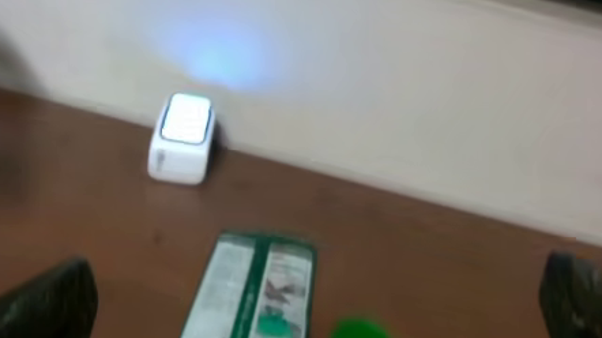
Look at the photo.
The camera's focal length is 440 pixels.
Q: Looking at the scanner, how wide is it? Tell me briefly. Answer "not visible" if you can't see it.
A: roughly 92 millimetres
